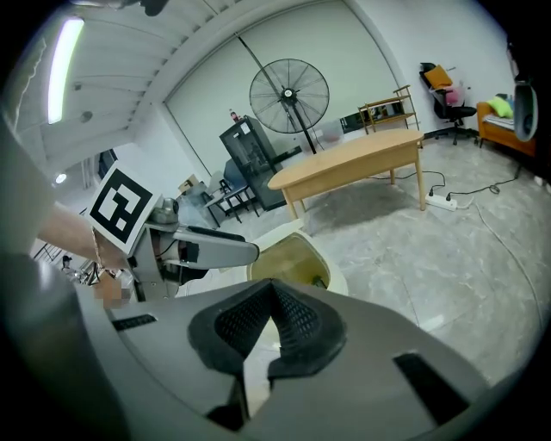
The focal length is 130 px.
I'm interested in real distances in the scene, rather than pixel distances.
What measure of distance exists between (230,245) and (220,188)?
218.1 centimetres

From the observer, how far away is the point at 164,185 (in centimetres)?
237.0

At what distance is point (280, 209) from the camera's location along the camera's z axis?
4.990 ft

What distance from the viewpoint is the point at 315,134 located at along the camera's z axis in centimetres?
139.0

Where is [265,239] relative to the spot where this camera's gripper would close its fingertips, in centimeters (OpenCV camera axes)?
(-1.9, 2.1, 32.3)

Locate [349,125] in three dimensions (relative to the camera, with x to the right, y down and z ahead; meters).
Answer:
(1.093, -1.320, 1.460)

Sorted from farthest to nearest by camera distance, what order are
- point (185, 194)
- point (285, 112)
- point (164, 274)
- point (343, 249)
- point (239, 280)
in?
point (185, 194), point (285, 112), point (239, 280), point (343, 249), point (164, 274)

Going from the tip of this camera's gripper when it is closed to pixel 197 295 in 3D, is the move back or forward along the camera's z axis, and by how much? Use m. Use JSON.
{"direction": "back", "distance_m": 0.032}

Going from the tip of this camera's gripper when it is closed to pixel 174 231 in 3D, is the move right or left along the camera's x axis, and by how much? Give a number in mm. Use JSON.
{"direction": "left", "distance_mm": 91}

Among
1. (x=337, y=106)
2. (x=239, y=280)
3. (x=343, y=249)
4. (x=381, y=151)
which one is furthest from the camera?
(x=337, y=106)

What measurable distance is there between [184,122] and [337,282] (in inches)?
115.62

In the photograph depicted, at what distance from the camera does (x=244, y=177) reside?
1.453m

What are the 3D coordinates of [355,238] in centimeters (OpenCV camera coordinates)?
(50.0, 12.2, 70.3)

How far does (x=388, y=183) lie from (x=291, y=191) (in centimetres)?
94.2

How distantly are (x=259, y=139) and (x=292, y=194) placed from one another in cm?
83.1

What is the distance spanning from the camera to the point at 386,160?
47.5cm

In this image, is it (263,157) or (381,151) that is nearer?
(381,151)

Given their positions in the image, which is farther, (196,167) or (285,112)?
(196,167)

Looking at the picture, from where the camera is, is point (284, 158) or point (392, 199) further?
point (284, 158)

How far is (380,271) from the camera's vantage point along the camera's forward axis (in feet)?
1.568

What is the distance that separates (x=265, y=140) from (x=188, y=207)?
1.553m

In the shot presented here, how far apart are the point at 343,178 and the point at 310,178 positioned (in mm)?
171

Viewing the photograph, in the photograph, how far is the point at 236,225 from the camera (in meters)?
1.815

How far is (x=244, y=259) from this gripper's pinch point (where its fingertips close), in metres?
0.042

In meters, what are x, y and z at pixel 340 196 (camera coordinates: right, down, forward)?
(0.628, -0.197, 1.125)

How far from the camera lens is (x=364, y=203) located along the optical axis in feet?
2.907

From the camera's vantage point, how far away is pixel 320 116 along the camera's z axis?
1.023 metres
